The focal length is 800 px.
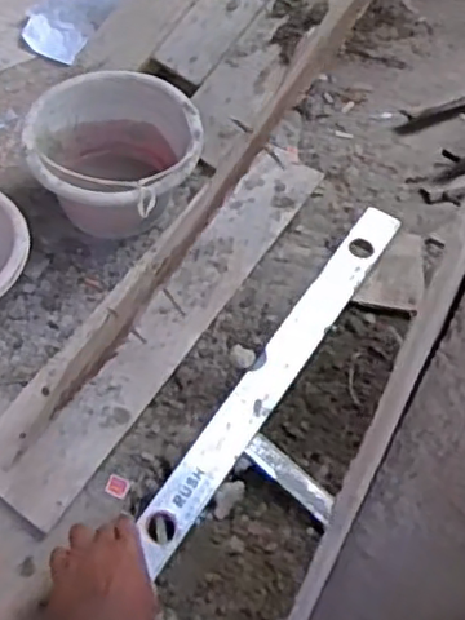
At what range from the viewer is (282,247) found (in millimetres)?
1120

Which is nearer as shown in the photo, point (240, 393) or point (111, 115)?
point (240, 393)

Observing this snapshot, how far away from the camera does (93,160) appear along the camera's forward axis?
3.866ft

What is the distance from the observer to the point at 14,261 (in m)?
0.965

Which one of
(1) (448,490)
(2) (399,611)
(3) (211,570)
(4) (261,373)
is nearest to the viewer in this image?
(1) (448,490)

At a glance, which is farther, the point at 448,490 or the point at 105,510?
the point at 105,510

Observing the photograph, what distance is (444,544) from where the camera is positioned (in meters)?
0.516

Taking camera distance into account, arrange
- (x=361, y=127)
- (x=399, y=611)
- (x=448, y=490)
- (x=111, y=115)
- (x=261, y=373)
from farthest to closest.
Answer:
(x=361, y=127), (x=111, y=115), (x=261, y=373), (x=399, y=611), (x=448, y=490)

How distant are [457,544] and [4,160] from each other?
966mm

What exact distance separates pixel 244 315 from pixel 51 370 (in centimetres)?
25.5

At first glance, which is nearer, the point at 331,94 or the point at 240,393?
the point at 240,393

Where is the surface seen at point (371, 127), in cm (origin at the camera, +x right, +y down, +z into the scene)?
(23.8, -31.7, 138.5)

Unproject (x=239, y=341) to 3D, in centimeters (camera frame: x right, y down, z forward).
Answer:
(0.6, 3.4, 103.6)

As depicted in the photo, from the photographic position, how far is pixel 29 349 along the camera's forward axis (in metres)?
1.054

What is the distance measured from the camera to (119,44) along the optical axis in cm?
129.0

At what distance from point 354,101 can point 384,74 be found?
0.152 meters

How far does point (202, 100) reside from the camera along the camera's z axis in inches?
48.57

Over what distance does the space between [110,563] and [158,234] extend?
47.2 centimetres

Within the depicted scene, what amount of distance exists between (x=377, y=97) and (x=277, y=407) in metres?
0.724

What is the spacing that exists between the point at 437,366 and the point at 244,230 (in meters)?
0.679

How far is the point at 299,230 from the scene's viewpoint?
3.878ft

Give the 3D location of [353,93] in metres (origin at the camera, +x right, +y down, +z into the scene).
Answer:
(0.223, -0.401, 1.473)

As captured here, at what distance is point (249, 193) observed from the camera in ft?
3.778
